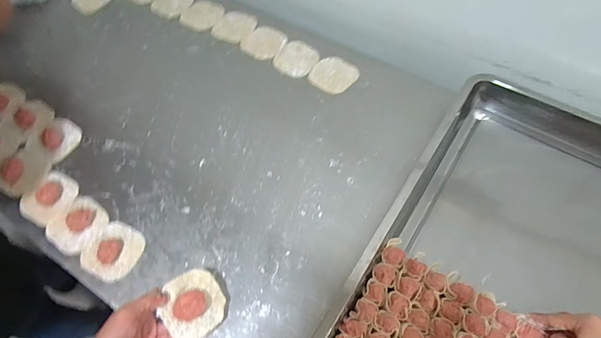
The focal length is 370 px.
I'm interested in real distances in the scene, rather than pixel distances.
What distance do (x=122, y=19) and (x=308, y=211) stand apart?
59.0 cm

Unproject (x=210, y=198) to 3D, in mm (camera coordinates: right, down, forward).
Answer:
(-141, 46, 575)

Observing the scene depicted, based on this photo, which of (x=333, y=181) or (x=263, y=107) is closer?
(x=333, y=181)

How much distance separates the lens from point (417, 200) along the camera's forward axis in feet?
1.833

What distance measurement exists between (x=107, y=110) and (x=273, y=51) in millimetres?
322

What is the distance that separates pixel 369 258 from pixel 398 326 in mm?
89

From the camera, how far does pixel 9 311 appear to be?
81.9cm

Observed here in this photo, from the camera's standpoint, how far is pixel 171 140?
62.6cm

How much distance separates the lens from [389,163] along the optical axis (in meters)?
0.588

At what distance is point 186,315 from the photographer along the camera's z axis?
0.456m

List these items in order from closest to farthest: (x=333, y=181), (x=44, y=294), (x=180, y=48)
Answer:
1. (x=333, y=181)
2. (x=180, y=48)
3. (x=44, y=294)

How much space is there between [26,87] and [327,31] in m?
0.584

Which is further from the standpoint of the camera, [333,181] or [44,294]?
[44,294]

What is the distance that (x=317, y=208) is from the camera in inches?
22.18

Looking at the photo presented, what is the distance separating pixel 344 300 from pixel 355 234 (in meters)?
0.112

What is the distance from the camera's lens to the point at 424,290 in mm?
470

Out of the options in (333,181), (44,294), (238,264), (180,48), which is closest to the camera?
(238,264)

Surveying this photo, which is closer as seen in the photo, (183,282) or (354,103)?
(183,282)

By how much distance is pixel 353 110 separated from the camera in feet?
2.139

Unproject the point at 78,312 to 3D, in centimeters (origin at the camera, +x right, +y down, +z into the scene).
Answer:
(-59.2, 38.3, 97.2)

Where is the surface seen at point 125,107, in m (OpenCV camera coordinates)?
(-0.312, -0.109, 0.658)

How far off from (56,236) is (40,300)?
467mm

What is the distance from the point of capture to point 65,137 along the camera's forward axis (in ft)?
2.099
